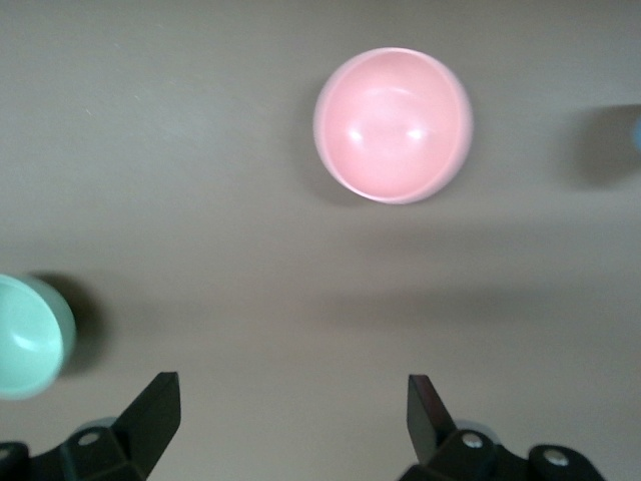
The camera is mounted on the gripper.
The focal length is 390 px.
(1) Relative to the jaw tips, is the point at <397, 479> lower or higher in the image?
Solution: Lower
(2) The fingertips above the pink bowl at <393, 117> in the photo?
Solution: No
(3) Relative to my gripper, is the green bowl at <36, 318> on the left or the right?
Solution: Left
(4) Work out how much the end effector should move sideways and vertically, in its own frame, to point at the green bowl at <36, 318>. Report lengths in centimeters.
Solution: Left: 31.8 centimeters, down: 6.0 centimeters
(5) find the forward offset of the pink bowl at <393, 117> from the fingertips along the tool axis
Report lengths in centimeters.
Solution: 24.4 centimeters
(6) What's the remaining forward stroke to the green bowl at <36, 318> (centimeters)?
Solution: 27.8 centimeters
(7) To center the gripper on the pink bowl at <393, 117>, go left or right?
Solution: Right
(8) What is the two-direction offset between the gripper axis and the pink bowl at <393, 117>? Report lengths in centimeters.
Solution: Right: 8.3 centimeters, up: 15.7 centimeters
